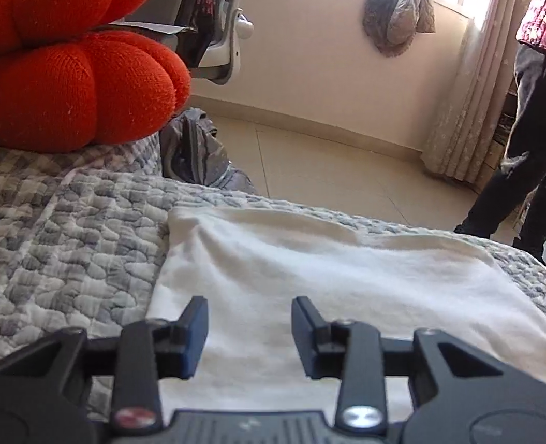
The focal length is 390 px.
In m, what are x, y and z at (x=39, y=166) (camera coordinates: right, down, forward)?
(-0.248, -0.059, 0.354)

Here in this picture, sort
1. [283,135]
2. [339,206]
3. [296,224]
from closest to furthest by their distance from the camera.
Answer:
1. [296,224]
2. [339,206]
3. [283,135]

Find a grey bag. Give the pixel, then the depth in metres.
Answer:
(196, 154), 0.709 metres

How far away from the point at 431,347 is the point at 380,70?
2.356 meters

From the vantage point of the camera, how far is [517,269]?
1.390ft

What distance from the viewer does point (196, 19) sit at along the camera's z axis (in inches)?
34.60

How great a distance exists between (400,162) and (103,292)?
92.83 inches

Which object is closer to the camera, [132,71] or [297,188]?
[132,71]

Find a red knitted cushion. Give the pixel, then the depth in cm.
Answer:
(62,56), 35.7 cm

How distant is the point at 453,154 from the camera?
84.75 inches

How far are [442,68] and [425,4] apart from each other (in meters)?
0.433

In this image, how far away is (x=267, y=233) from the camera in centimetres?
31.0

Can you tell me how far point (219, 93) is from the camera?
85.18 inches

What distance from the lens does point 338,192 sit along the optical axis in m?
1.660

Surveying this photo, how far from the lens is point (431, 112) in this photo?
2286 mm

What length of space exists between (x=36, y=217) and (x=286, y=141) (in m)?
1.878

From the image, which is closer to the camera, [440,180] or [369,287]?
[369,287]

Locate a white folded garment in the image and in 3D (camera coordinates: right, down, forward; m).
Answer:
[331, 278], at (0.042, 0.041, 0.272)

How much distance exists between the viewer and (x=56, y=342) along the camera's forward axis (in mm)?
82

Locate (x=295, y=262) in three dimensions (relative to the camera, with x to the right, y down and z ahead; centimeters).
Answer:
(1.7, 3.0, 28.5)
